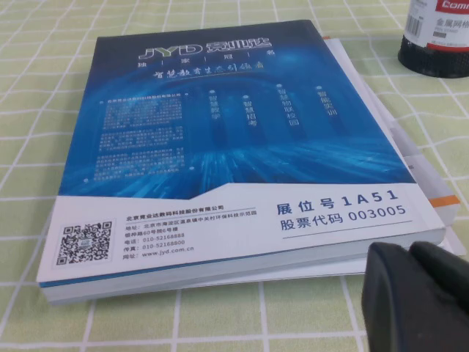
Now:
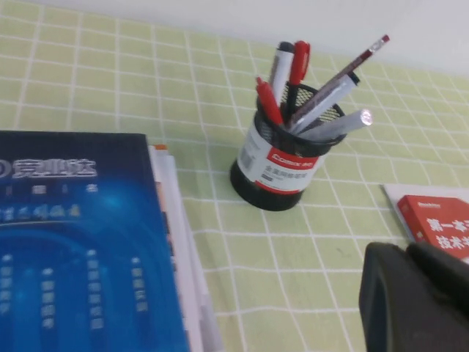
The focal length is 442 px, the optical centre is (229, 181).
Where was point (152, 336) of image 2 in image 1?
[346, 128]
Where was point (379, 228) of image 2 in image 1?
out of view
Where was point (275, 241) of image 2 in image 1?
[461, 98]
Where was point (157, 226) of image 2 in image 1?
[335, 68]
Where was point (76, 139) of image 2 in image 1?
[252, 28]
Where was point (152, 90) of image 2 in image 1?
[309, 16]
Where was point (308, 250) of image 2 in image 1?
out of view
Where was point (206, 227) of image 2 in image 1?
[381, 91]
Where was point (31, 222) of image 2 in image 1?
[227, 73]
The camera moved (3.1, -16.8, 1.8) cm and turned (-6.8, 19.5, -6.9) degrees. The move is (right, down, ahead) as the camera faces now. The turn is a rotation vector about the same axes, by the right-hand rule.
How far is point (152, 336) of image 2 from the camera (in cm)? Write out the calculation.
Match in image 1: (346, 128)
Lens distortion: small
Corrected for the turn = (346, 128) rotated by (6.8, -19.5, 6.9) degrees = (202, 81)
Disparity in y = 81 - 336 = -255 px
Pixels from centre = 81 - 181 = -100 px
Depth = (focal length × move down - pixels from centre × move ahead) / disparity = (442 × (-16.8) - (-100) × 1.8) / (-255) = (-7425.6 - (-180)) / (-255) = -7245.6 / (-255) = 28.4 cm
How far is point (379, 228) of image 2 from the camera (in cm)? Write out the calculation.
Match in image 1: out of view, so can't triangulate
Depth ≈ 47.8 cm
